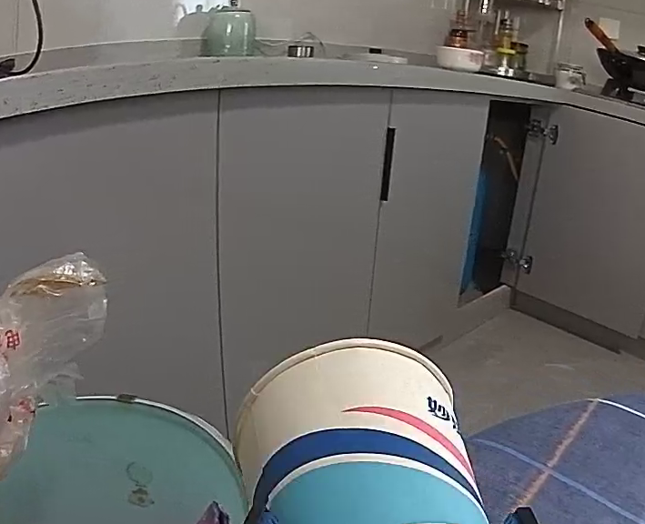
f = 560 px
Input: What depth would a depth sensor at the camera report for the spot at pixel column 286, row 309? Give it in meters.
Output: Its depth is about 1.04 m.
Input: Give me the range from the camera to the spot at pixel column 359, row 358. Give it in meters.
Output: Maybe 0.15 m.
Input: What's the distance to the spot at pixel column 603, row 124 from the camera position? Give it in meters.
Output: Approximately 1.54 m.
Input: Which is at a greater distance from the camera, the spot at pixel column 35, row 229 or the spot at pixel column 602, row 41?
Output: I'd go with the spot at pixel column 602, row 41.
Input: 0.9 m: is the spot at pixel column 152, row 1 farther than that from the camera?
Output: yep
Input: What's the as-the-crow-flies distance from the spot at pixel column 359, row 358 to the spot at pixel column 603, row 124? Give it in meters.
Output: roughly 1.68 m
